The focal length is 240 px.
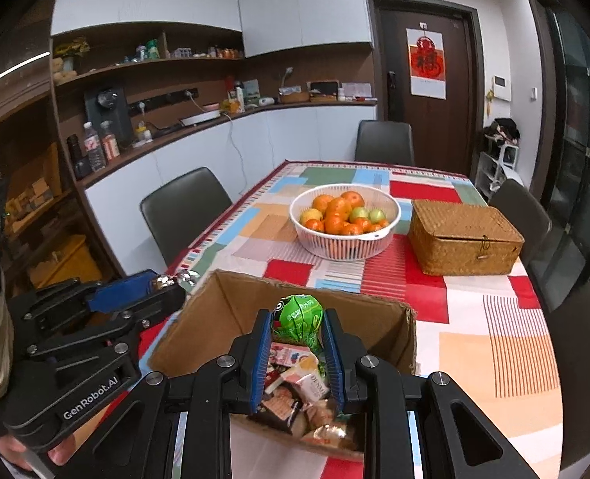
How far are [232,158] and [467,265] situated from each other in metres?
1.450

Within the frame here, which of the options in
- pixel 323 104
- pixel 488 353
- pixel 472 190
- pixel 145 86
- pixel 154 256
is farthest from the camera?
pixel 323 104

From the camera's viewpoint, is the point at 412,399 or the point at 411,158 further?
the point at 411,158

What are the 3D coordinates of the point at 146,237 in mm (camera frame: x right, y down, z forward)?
(-679, -17, 951)

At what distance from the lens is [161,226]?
2.476 ft

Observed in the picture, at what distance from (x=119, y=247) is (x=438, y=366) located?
1.110 metres

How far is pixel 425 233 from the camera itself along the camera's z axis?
41.0 cm

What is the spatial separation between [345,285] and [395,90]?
206.1 centimetres

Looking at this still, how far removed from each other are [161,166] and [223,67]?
1.406 metres

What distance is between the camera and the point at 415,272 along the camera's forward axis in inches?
17.04

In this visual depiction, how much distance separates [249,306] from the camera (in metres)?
0.293

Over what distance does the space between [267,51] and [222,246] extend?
1723mm

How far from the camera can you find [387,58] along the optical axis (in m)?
1.551

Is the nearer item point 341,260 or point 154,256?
point 341,260

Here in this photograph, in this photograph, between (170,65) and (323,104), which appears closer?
(170,65)

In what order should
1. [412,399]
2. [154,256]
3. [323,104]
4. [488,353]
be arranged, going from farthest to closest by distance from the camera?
[323,104] > [154,256] > [488,353] > [412,399]

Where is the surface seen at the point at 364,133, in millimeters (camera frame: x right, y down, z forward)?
(450, -696, 1421)

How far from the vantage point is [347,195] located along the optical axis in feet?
1.978

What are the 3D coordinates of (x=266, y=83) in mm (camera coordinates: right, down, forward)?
(-267, -1445, 1872)

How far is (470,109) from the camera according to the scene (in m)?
1.479

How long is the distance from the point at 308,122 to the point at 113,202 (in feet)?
4.856

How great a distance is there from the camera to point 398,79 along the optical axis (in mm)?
1633

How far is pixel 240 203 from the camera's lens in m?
0.767
